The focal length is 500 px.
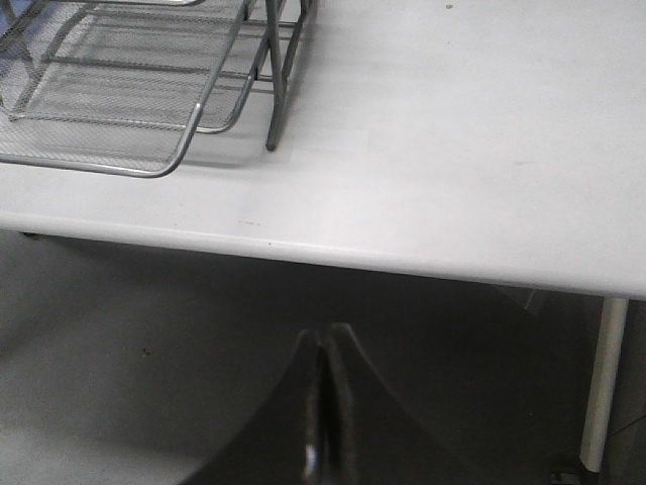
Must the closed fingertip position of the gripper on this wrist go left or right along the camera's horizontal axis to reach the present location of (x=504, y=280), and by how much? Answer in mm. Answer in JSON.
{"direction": "right", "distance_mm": 150}

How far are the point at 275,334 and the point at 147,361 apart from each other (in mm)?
304

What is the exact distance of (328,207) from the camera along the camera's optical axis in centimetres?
45.7

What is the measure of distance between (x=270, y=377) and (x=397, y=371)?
288 mm

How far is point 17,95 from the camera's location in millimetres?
552

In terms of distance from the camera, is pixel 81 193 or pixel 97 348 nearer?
pixel 81 193

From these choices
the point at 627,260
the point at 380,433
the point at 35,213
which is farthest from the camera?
the point at 35,213

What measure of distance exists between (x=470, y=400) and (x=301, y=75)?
0.804m

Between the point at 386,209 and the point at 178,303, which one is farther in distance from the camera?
the point at 178,303

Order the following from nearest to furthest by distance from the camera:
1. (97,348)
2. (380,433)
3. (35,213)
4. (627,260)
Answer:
(380,433), (627,260), (35,213), (97,348)

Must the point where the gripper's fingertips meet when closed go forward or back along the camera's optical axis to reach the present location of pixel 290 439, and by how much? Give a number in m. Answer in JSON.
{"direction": "back", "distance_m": 0.045}

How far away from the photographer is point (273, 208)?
45.8cm

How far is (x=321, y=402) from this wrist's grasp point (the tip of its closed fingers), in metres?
0.032

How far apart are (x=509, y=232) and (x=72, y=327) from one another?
114.2cm

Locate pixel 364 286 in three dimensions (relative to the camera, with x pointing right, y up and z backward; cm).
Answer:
(11.1, -13.6, -122.0)

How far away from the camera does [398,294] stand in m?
1.199

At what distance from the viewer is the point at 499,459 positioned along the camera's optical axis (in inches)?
39.14

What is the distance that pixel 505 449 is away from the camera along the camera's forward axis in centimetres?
100.2

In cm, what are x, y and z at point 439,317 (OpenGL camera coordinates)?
(27.9, -20.2, -116.1)

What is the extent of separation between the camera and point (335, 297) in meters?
1.218

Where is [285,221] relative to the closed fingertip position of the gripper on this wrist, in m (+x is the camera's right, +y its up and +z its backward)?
(-0.034, 0.040, -0.332)

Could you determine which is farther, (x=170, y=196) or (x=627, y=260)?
(x=170, y=196)

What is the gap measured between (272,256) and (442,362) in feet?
2.578

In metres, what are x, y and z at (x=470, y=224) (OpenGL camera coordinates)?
(0.133, 0.005, -0.440)

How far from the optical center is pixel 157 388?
114.1 centimetres

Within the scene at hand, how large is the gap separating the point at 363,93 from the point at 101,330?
0.984 meters

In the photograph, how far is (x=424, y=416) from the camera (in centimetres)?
104.7
